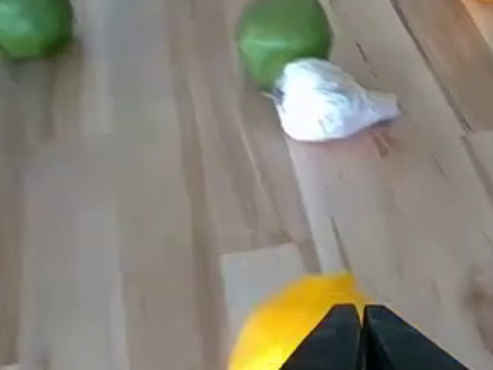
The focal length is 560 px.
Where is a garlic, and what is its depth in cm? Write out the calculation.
Pixel: (327, 108)
Endpoints: (336, 66), (336, 137)
Size in pixels = 137 - 66 = 71 px
Real size ≈ 3.4 cm
Depth = focal length * real size / size in pixels = 560 * 3.4 / 71 = 26.8 cm
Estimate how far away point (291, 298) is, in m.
0.20
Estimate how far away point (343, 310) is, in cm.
10.4
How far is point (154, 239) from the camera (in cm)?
25.8
